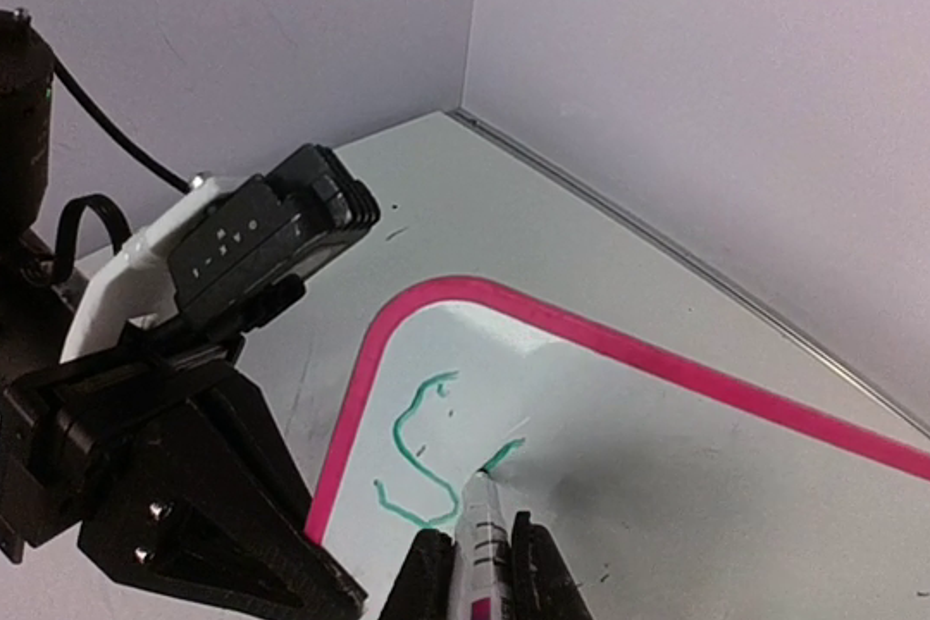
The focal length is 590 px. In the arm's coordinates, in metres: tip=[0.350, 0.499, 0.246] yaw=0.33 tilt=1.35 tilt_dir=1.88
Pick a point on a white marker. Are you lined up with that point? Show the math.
White marker: pixel (488, 572)
Spot straight below the gripper: (491, 551)
Error right in the picture ≈ -0.003 m
Error up in the picture ≈ -0.009 m
Picture right, in the arm's axes = (cos(yaw), sin(yaw)) = (cos(0.33), sin(0.33)) = (0.946, 0.324)
Picture up, in the arm's axes = (-sin(yaw), cos(yaw)) = (-0.324, 0.946)
Move = error right × picture right + error up × picture up = -0.003 × (0.946, 0.324) + (-0.009) × (-0.324, 0.946) = (0.000, -0.009) m
Target = tip + move = (0.350, 0.499) + (0.000, -0.009) = (0.350, 0.490) m
Distance to move = √(0.000² + (-0.009)²) = 0.009 m
Lined up (within 0.02 m)? 0.009 < 0.02, so yes
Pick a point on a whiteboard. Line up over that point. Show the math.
Whiteboard: pixel (750, 512)
Spot straight below the gripper: (491, 551)
Error right in the picture ≈ 0.065 m
Error up in the picture ≈ 0.017 m
Picture right, in the arm's axes = (cos(yaw), sin(yaw)) = (cos(0.33), sin(0.33)) = (0.946, 0.324)
Picture up, in the arm's axes = (-sin(yaw), cos(yaw)) = (-0.324, 0.946)
Move = error right × picture right + error up × picture up = 0.065 × (0.946, 0.324) + 0.017 × (-0.324, 0.946) = (0.056, 0.037) m
Target = tip + move = (0.350, 0.499) + (0.056, 0.037) = (0.406, 0.536) m
Distance to move = √(0.056² + 0.037²) = 0.067 m
Lined up before moving (within 0.02 m)? 0.067 ≥ 0.02, so no
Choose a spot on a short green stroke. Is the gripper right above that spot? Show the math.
Short green stroke: pixel (505, 452)
Spot straight below the gripper: (491, 551)
Error right in the picture ≈ 0.007 m
Error up in the picture ≈ 0.038 m
Picture right, in the arm's axes = (cos(yaw), sin(yaw)) = (cos(0.33), sin(0.33)) = (0.946, 0.324)
Picture up, in the arm's axes = (-sin(yaw), cos(yaw)) = (-0.324, 0.946)
Move = error right × picture right + error up × picture up = 0.007 × (0.946, 0.324) + 0.038 × (-0.324, 0.946) = (-0.006, 0.038) m
Target = tip + move = (0.350, 0.499) + (-0.006, 0.038) = (0.344, 0.537) m
Distance to move = √((-0.006)² + 0.038²) = 0.038 m
Lined up (within 0.02 m)? 0.038 ≥ 0.02, so no
